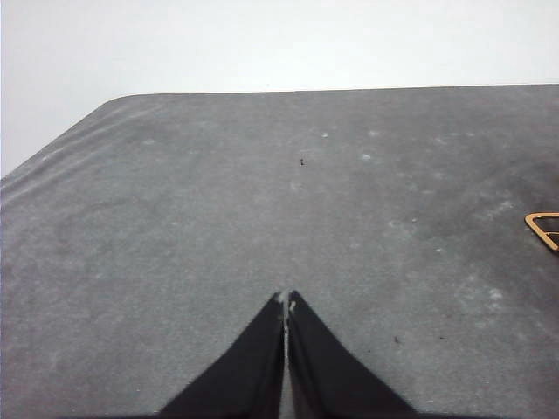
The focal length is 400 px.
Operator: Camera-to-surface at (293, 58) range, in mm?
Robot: 679 millimetres
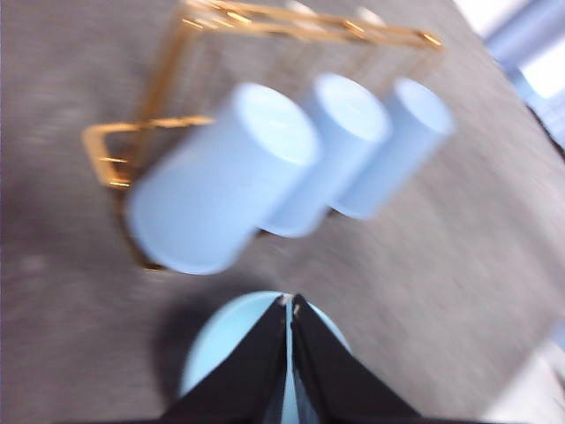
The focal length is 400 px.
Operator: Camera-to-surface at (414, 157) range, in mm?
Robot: 323 millimetres
